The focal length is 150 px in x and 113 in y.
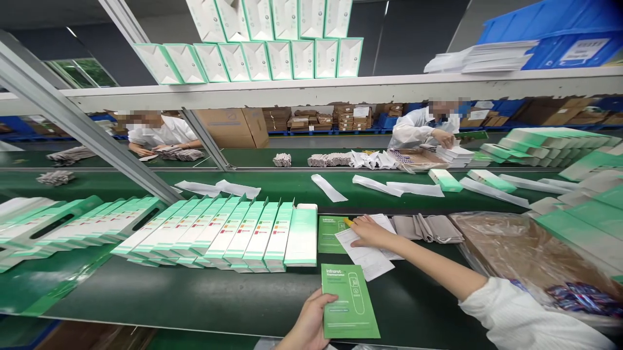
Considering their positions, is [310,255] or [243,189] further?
[243,189]

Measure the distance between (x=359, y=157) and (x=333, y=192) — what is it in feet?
1.241

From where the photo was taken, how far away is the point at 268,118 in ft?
9.970

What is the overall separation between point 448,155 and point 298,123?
2.810 metres

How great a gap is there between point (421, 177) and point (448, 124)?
678 mm

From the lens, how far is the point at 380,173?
2.629 ft

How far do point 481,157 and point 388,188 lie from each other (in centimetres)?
58.6

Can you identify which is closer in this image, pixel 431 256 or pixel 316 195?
pixel 431 256

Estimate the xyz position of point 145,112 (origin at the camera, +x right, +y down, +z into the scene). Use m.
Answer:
(-0.981, -0.487, 0.866)

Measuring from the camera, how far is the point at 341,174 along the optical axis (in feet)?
2.508

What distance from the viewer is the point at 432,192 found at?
635 millimetres

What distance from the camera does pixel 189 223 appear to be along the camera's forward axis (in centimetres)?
40.2

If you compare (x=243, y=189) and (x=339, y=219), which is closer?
(x=339, y=219)

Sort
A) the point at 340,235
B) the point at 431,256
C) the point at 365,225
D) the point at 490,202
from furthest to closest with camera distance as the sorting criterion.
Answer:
the point at 490,202 > the point at 340,235 > the point at 365,225 > the point at 431,256

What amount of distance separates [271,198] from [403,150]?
2.944ft

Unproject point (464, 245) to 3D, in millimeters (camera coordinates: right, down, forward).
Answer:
(416, 256, 422)

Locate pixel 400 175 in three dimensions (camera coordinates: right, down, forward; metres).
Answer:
(0.438, -0.005, 0.781)

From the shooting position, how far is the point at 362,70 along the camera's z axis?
122.98 inches

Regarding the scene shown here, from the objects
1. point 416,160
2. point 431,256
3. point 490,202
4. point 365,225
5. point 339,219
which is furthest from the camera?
point 416,160

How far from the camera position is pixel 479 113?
100.42 inches

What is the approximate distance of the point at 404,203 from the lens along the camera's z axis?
0.620 metres

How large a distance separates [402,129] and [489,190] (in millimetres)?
579

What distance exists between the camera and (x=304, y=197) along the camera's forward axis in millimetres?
668
